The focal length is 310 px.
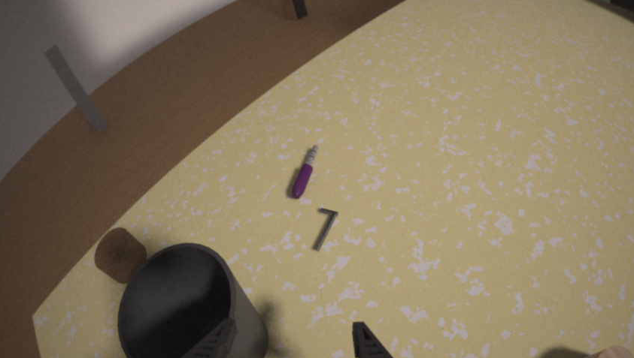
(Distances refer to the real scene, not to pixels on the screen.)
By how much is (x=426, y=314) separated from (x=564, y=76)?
0.38 m

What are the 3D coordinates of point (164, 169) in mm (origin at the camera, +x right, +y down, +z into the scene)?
(-852, -51, 1563)

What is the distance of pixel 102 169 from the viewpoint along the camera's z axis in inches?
70.12

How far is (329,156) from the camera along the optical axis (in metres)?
0.30

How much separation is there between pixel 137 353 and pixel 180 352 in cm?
4.4

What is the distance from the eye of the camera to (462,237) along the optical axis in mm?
213

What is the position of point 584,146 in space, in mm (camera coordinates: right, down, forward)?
(280, -34, 232)

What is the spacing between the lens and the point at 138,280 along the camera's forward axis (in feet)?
0.53

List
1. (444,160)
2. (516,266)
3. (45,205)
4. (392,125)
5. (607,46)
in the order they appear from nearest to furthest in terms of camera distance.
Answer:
1. (516,266)
2. (444,160)
3. (392,125)
4. (607,46)
5. (45,205)

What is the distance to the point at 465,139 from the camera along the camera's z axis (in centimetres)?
27.8

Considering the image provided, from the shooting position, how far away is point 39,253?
1371 millimetres

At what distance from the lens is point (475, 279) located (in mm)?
188

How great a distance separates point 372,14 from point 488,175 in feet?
8.80

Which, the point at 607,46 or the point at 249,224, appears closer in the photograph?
the point at 249,224

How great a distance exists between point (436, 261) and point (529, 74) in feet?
1.02

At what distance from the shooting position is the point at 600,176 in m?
0.20

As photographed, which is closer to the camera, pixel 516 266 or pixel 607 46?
pixel 516 266
